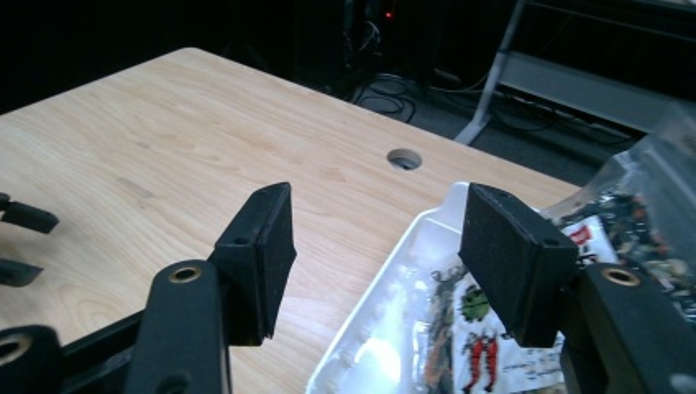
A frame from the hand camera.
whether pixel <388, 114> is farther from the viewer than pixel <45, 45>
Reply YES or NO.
YES
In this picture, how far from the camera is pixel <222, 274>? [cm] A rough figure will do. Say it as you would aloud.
Seven centimetres
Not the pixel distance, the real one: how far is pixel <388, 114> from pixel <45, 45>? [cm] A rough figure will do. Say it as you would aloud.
One hundred twenty-eight centimetres
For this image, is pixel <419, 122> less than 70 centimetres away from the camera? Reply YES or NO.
NO
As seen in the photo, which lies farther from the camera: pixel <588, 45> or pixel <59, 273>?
Pixel <588, 45>
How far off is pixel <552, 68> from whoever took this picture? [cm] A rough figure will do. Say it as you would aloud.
One hundred thirty-eight centimetres
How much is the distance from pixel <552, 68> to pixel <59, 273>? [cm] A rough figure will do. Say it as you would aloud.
One hundred sixty centimetres
